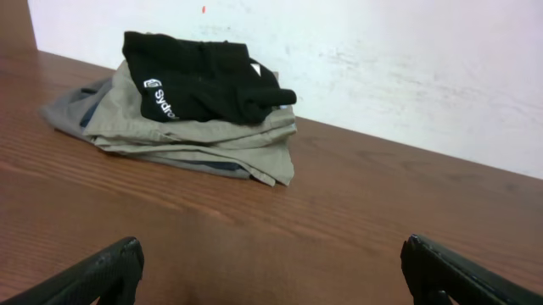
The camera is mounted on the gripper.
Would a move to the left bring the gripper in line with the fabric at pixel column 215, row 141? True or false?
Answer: true
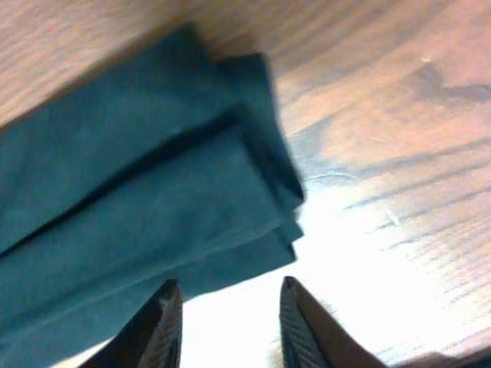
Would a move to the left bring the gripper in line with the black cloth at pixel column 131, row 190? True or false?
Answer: true
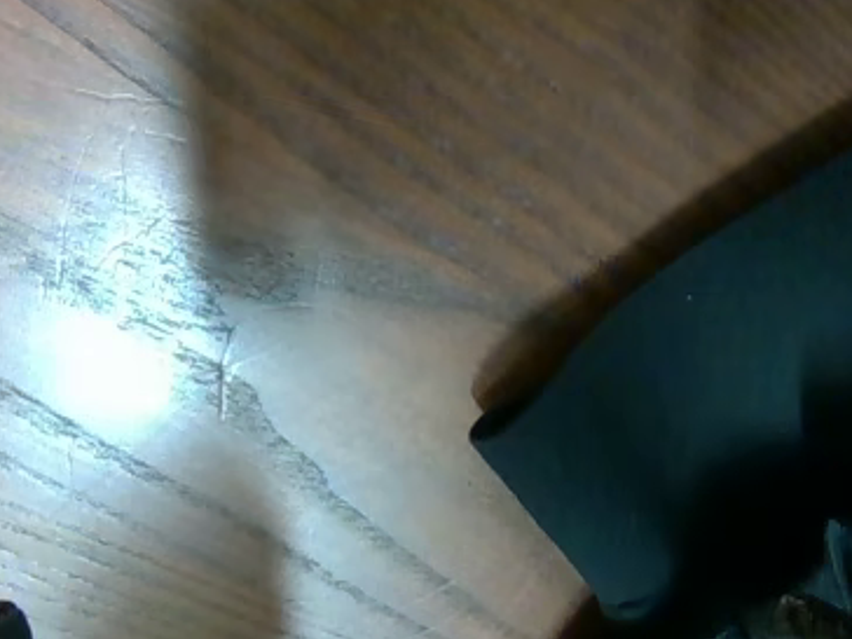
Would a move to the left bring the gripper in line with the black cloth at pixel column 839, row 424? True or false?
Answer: false
